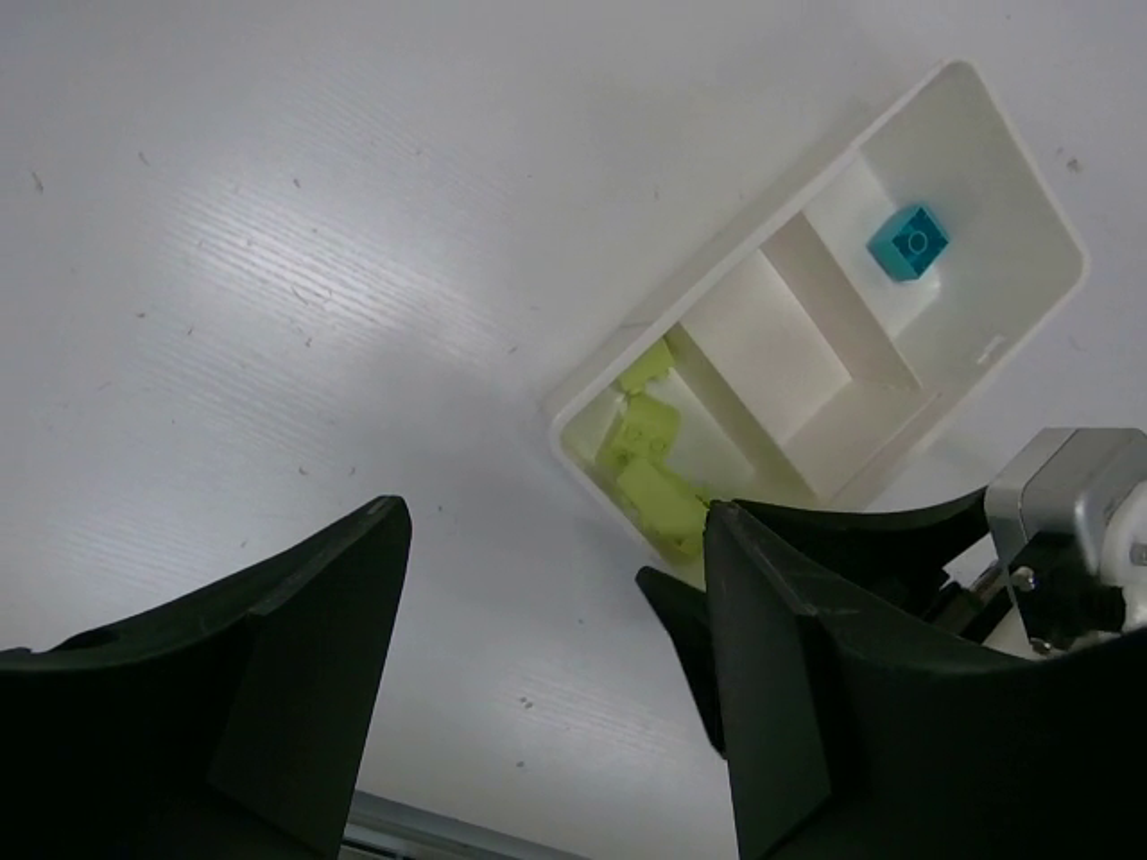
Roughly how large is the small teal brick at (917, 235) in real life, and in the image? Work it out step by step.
True size: about 4.1 cm
Endpoints: (884, 268), (935, 218)
Apparent size = sqrt((935 - 884)^2 + (268 - 218)^2) = 71 px
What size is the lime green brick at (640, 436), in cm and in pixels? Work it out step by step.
True size: about 3.9 cm
Endpoints: (627, 464), (658, 401)
Apparent size = sqrt((658 - 627)^2 + (464 - 401)^2) = 70 px
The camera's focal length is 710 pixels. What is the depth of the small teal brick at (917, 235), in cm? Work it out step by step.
Distance = focal length * true size / apparent size = 710 * 4.1 / 71 = 41.0 cm
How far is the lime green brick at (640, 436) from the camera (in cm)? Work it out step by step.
Distance = focal length * true size / apparent size = 710 * 3.9 / 70 = 39.6 cm
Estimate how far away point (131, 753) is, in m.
0.06
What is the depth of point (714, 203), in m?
0.41
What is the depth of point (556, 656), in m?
0.42
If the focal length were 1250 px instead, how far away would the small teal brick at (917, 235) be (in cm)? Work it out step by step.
Distance = focal length * true size / apparent size = 1250 * 4.1 / 71 = 72.2 cm
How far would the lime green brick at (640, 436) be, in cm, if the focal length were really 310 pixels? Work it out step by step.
Distance = focal length * true size / apparent size = 310 * 3.9 / 70 = 17.3 cm
